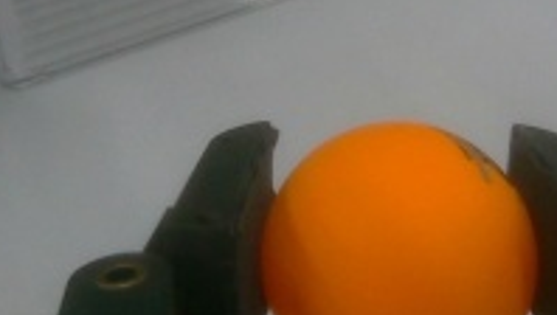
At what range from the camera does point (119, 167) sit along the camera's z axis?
0.723ft

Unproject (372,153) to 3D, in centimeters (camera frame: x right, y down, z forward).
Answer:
(1.3, -0.1, 8.2)

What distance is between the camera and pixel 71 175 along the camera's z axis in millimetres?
221

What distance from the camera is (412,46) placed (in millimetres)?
242

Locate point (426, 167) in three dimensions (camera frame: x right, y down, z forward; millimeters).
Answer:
(19, 1, 79)

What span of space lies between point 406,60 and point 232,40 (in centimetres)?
7.2

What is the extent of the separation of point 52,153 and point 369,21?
0.135m

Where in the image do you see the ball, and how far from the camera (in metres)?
[395,257], 0.074 metres

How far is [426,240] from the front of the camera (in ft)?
0.242

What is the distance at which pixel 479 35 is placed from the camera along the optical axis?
24.2 centimetres

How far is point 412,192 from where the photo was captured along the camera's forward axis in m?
0.076

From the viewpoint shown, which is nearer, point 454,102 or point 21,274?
point 21,274

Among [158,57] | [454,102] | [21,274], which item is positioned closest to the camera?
[21,274]

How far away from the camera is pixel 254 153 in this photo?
0.298ft

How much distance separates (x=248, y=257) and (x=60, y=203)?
0.153 meters

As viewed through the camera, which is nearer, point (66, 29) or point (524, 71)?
point (524, 71)

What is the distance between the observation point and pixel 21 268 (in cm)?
20.1

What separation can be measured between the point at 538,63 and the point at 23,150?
19.6 centimetres
